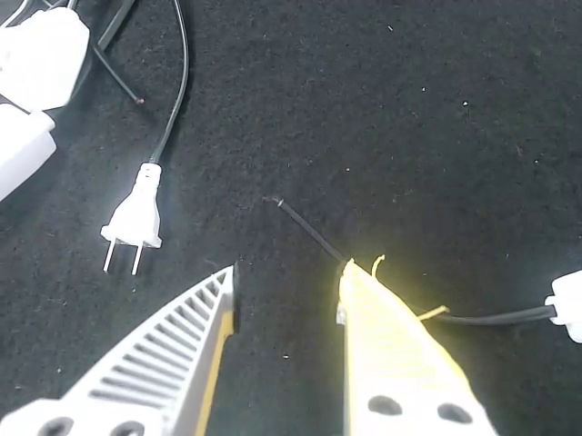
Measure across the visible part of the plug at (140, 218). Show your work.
True span ≈ 2.0 cm
Edge pixels: (111, 218), (159, 218)
Apparent span = 159 − 111 = 48 px
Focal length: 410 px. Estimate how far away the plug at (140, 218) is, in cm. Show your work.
Depth = focal length × true span / apparent span = 410 × 2.0 / 48 = 17.1 cm
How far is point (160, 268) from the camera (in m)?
0.186
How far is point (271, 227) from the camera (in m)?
0.194
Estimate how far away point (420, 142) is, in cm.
21.3
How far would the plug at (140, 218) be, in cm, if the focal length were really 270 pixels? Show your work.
Depth = focal length × true span / apparent span = 270 × 2.0 / 48 = 11.2 cm
